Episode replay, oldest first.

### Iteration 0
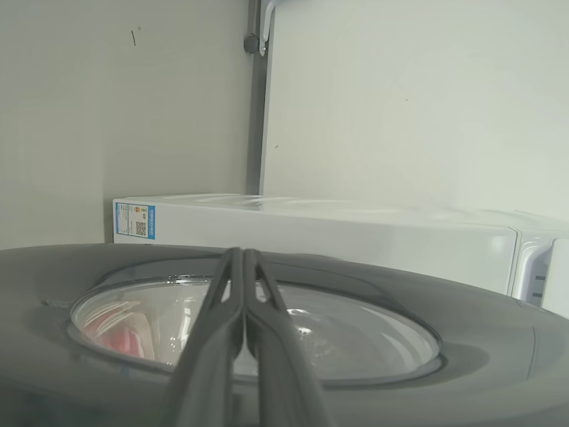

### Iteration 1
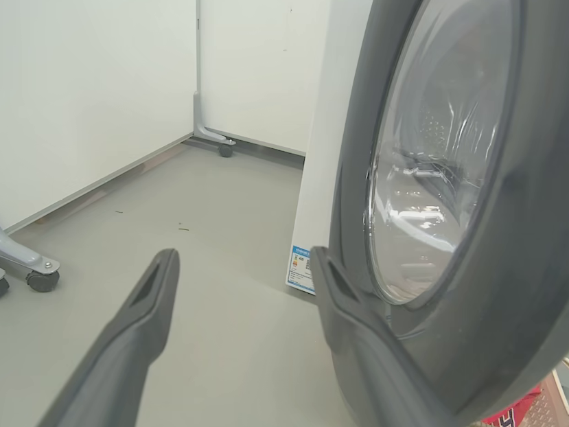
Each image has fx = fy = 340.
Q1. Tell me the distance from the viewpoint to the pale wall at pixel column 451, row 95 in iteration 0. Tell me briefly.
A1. Estimated at 745 millimeters.

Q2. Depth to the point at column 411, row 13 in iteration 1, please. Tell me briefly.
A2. 345 millimeters from the camera.

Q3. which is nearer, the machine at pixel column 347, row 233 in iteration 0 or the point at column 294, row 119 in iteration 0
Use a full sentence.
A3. The machine at pixel column 347, row 233 in iteration 0 is the nearer one.

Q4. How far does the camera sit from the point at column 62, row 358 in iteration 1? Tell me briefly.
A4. 508 millimeters.

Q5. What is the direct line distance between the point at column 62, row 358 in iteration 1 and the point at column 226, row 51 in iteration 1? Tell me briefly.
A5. Looks like 861 millimeters.

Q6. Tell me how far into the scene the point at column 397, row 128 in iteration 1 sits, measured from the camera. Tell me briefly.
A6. Depth: 459 millimeters.

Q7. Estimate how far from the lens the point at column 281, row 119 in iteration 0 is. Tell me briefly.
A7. About 907 millimeters.

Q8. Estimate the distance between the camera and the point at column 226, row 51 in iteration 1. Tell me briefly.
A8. About 950 millimeters.

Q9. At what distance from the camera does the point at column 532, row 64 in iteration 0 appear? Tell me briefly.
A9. That's 681 millimeters.

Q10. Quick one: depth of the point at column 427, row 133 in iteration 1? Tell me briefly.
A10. Its depth is about 473 millimeters.

